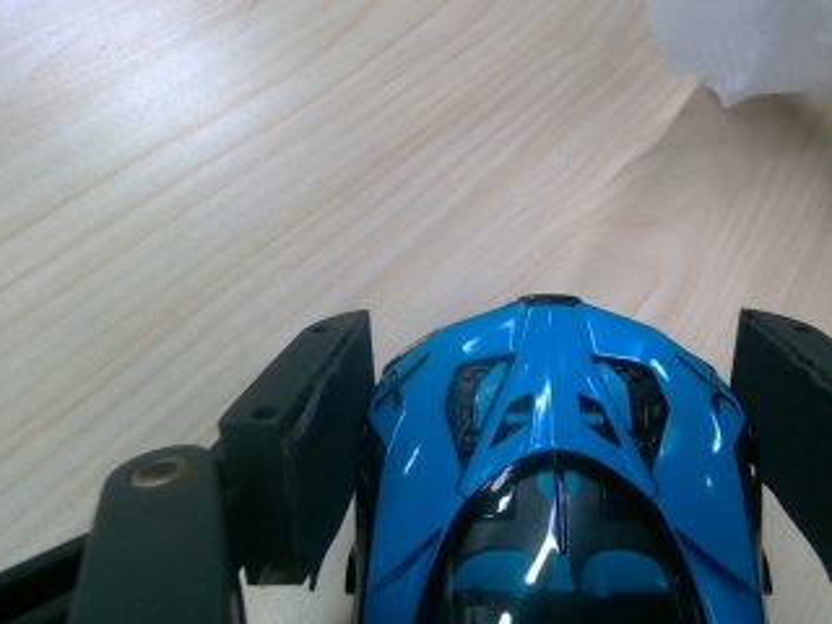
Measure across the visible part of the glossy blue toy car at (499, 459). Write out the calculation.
Real size ≈ 5.6 cm
Edge pixels: (361, 461), (749, 457)
Size in the image = √((749 − 361)² + (461 − 457)²) = 388 px
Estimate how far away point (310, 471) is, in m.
0.07
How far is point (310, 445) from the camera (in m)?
0.07
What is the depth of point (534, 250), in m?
0.16
